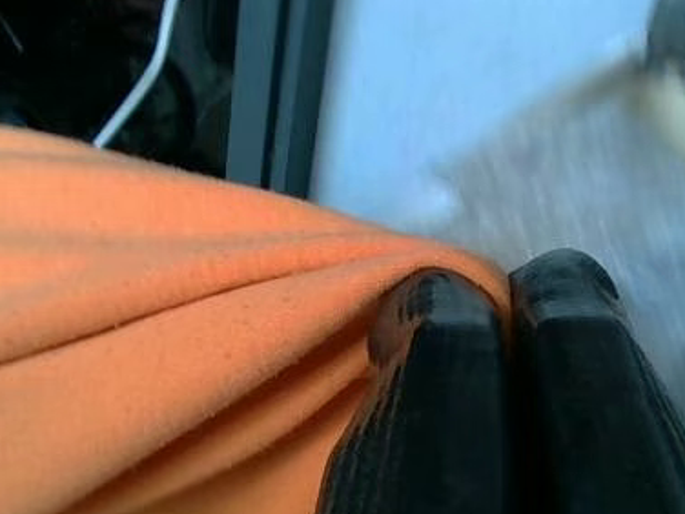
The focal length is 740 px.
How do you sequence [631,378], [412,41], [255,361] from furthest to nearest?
[412,41] → [255,361] → [631,378]

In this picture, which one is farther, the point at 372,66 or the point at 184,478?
the point at 372,66

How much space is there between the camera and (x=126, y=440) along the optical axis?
0.300 feet

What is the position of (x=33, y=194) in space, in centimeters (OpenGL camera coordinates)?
(-4.5, 0.9, -11.4)

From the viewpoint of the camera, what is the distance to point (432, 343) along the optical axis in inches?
2.93

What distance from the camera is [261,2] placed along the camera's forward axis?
2.506 ft

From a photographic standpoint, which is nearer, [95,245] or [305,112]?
[95,245]

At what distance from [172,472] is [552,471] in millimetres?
52

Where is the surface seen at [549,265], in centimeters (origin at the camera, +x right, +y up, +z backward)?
(2.5, -0.1, -8.9)

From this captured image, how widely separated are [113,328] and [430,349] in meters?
0.045

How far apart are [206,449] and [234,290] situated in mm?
20

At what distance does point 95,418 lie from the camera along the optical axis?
9.3 centimetres

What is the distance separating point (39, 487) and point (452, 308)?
0.054 metres

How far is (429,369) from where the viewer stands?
0.231 ft

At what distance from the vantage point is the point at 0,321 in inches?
3.97

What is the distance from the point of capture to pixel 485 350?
7.3cm

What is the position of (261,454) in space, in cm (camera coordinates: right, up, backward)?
(-1.0, -2.4, -9.4)

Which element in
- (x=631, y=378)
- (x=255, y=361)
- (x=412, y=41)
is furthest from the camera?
(x=412, y=41)

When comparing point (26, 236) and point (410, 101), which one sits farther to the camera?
point (410, 101)

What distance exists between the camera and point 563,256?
0.090m

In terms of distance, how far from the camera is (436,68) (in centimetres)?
75.3

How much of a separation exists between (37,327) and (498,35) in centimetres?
67.7

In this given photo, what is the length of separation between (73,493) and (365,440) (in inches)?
1.77
